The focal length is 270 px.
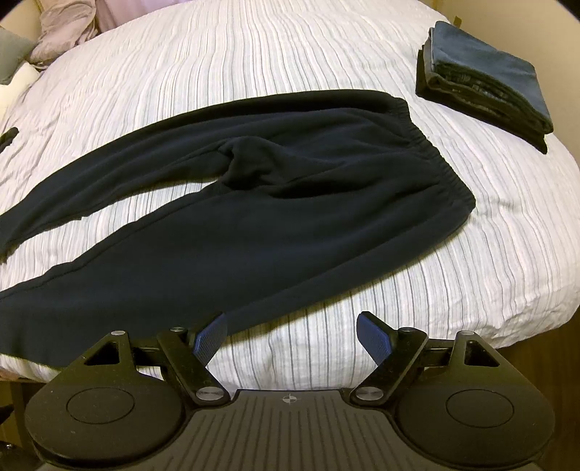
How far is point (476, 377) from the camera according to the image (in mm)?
54

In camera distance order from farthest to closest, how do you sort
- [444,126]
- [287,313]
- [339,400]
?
[444,126] > [287,313] > [339,400]

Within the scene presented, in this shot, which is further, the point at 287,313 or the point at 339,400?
the point at 287,313

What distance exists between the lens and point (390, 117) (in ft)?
1.086

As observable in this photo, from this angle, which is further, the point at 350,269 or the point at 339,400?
the point at 350,269

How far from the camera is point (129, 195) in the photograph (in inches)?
12.80

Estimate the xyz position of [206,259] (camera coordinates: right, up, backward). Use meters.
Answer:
(-0.085, -0.008, -0.285)

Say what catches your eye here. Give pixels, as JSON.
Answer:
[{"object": "striped bedspread", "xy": [217, 54]}]

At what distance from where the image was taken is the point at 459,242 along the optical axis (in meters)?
0.275

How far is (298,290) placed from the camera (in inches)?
10.26

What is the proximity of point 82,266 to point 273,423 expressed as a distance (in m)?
0.360

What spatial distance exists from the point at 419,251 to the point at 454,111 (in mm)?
320

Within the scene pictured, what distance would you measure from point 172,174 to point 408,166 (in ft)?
0.969

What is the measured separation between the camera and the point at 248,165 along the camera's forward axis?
29.8 cm

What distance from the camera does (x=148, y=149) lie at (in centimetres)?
34.2

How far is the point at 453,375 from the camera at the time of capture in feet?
0.190

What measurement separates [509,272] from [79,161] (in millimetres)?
668

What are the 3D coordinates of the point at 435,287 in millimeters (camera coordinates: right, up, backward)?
(160, -38, -258)
